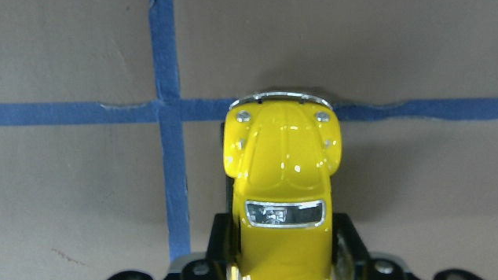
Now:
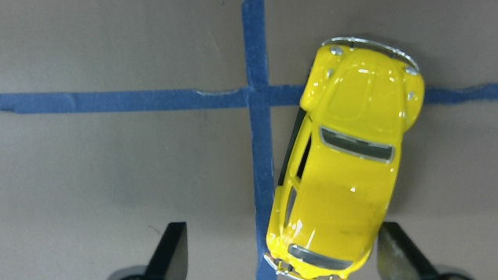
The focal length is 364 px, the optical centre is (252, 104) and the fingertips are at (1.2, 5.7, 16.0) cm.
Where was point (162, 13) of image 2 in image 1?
[58, 17]
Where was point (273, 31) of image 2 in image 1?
[185, 40]
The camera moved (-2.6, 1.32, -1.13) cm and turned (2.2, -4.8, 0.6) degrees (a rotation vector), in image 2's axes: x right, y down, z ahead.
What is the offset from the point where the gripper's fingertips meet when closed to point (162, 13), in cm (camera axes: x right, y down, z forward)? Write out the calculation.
In image 1: (58, 17)
Lens distortion: small
Corrected for the turn = (58, 17) rotated by (-2.2, 4.8, -0.6) degrees = (96, 37)
Parallax in x = 96 - 162 = -66 px
Pixels from centre = 96 - 252 = -156 px
Depth = (focal length · move right - pixels from centre · move ahead) / parallax = (364 · (-2.6) - (-156) · (-1.13)) / (-66) = (-946.4 - 176.28) / (-66) = -1122.68 / (-66) = 17.0 cm
Right of the camera = (x - centre x) · depth / focal length = (162 - 252) · 17.0 / 364 = -4.2 cm
Down from the camera = (y - centre y) · depth / focal length = (13 - 104) · 17.0 / 364 = -4.2 cm
Offset = (right, down, depth) - fingertips = (-4.2, -4.2, 17.0) - (1.2, 5.7, 16.0) = (-5.4, -9.9, 1.0) cm
Between the fingers? no
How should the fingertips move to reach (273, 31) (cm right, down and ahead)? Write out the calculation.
In image 1: (185, 40)
Lens distortion: small
Corrected for the turn = (185, 40) rotated by (-2.2, 4.8, -0.6) degrees = (216, 56)
Parallax in x = 216 - 273 = -57 px
Pixels from centre = 216 - 252 = -36 px
Depth = (focal length · move right - pixels from centre · move ahead) / parallax = (364 · (-2.6) - (-36) · (-1.13)) / (-57) = (-946.4 - 40.68) / (-57) = -987.08 / (-57) = 17.3 cm
Right of the camera = (x - centre x) · depth / focal length = (273 - 252) · 17.3 / 364 = 1.0 cm
Down from the camera = (y - centre y) · depth / focal length = (31 - 104) · 17.3 / 364 = -3.5 cm
Offset = (right, down, depth) - fingertips = (1.0, -3.5, 17.3) - (1.2, 5.7, 16.0) = (-0.2, -9.2, 1.3) cm
Between the fingers? no
